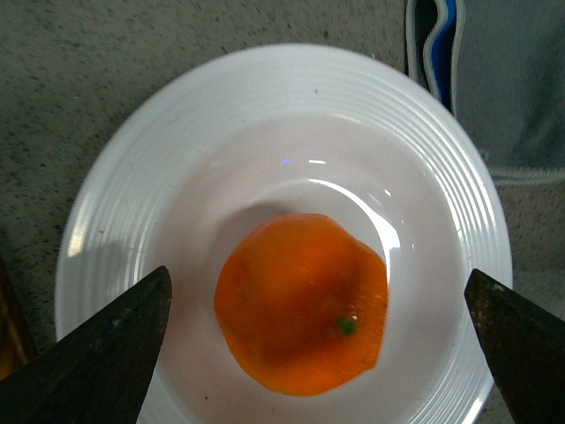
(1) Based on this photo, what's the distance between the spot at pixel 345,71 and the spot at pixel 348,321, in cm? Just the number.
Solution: 11.9
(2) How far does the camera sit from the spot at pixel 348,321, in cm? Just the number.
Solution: 11.1
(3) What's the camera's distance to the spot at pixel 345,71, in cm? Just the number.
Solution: 16.9
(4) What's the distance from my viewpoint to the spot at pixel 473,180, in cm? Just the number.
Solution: 18.0
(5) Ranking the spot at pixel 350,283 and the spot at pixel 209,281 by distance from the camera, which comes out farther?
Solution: spot at pixel 209,281
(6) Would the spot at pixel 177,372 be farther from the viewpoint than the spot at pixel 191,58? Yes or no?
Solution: no
